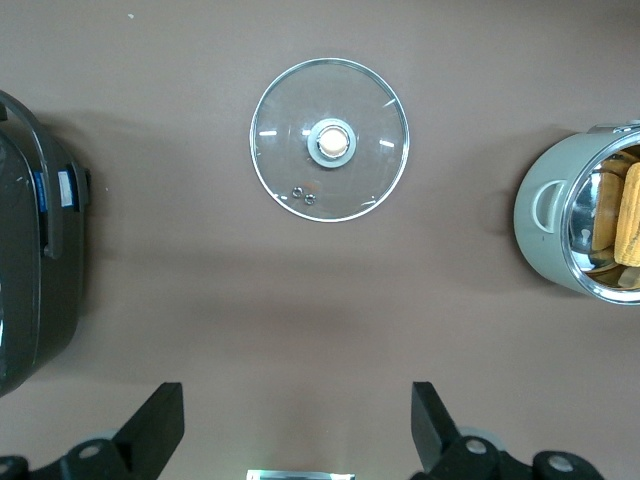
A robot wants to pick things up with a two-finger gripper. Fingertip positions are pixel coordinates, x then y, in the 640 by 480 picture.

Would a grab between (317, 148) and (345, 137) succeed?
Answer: No

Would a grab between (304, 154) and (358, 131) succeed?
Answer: Yes

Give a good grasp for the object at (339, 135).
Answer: [[316, 117], [348, 169]]

